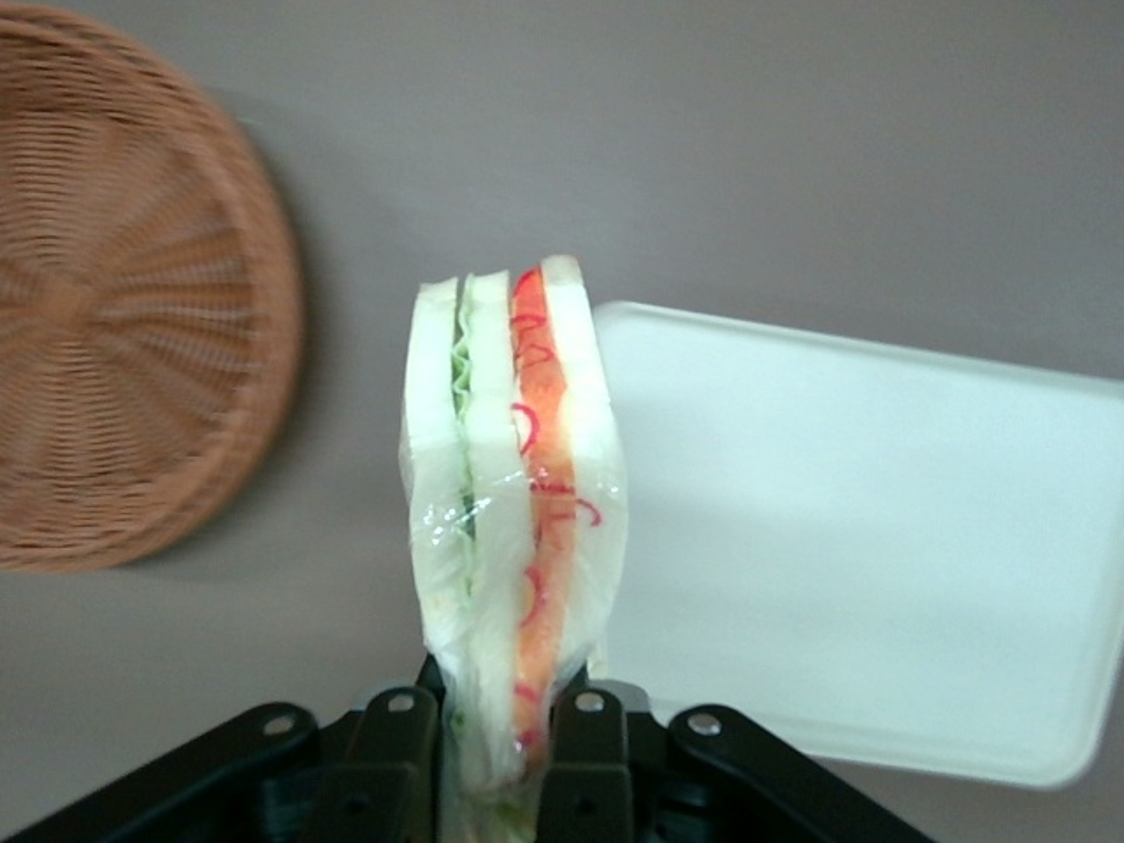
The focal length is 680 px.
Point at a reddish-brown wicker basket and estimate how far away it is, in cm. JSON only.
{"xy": [125, 297], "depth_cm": 39.2}
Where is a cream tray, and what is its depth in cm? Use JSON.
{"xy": [859, 529], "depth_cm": 42.5}
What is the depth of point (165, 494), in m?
0.39
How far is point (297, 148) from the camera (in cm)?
39.5
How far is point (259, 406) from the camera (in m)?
0.36
